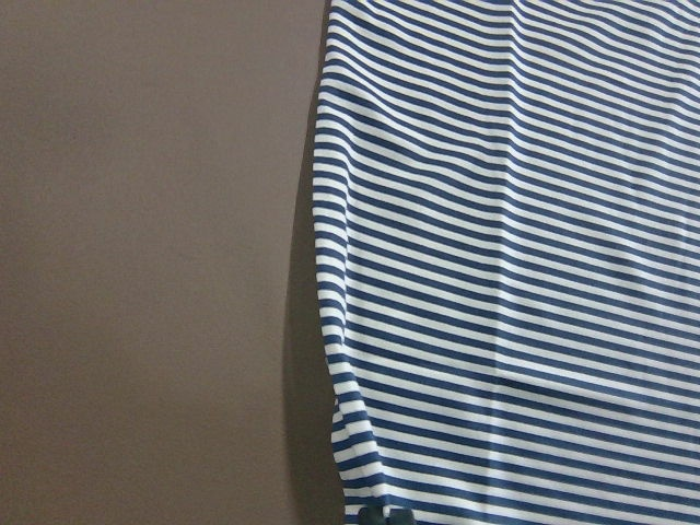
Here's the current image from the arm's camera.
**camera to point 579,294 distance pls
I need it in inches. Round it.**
Somewhere near 9 in.

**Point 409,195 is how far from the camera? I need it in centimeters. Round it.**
Around 21 cm.

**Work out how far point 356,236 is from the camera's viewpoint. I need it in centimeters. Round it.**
Its depth is about 20 cm.

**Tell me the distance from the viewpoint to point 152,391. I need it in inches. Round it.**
About 7 in from the camera.

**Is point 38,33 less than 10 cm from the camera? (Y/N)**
N

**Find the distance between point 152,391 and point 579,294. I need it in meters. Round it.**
It comes to 0.18 m.

